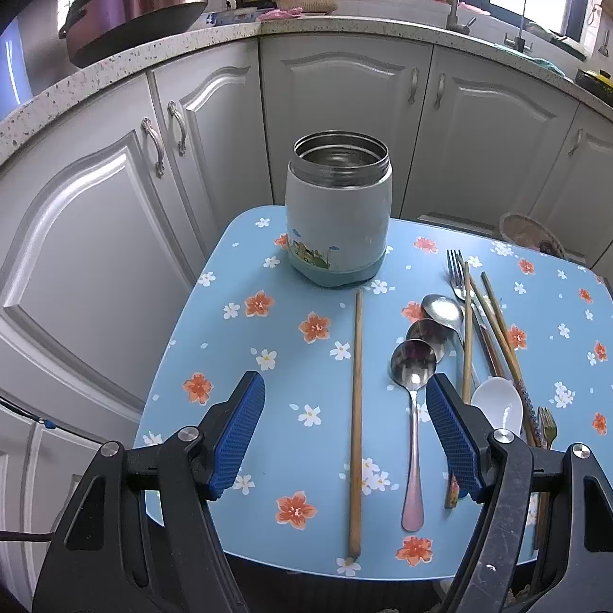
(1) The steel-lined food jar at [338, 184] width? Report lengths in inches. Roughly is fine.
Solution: Approx. 4 in.
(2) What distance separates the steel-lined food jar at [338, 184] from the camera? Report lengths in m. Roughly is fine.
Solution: Approx. 0.21 m.
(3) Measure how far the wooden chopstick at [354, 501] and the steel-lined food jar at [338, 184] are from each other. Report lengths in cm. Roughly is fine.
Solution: Approx. 24 cm.
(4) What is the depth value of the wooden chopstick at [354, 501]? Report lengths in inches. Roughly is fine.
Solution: Approx. 7 in.
